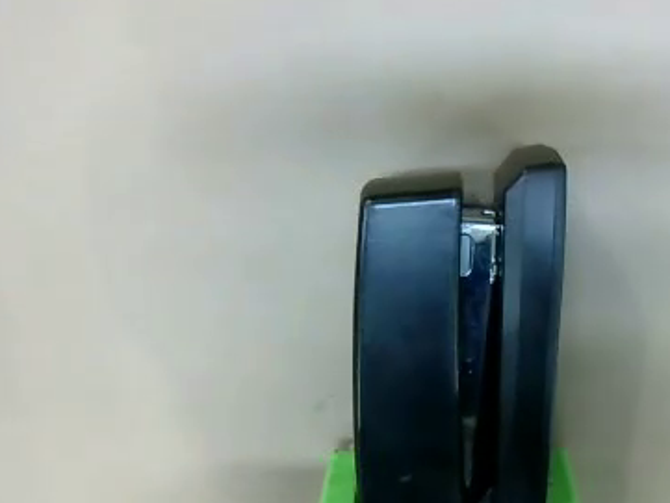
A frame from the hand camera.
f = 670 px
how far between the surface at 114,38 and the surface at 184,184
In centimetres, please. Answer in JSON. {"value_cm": 3.8}
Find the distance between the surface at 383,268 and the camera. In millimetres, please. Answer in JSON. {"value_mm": 110}
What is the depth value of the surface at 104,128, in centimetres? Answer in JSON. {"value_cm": 14.8}
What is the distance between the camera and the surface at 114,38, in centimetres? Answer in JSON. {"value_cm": 14.4}
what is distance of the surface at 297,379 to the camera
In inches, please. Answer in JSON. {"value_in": 6.0}
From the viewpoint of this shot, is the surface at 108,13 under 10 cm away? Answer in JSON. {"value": false}
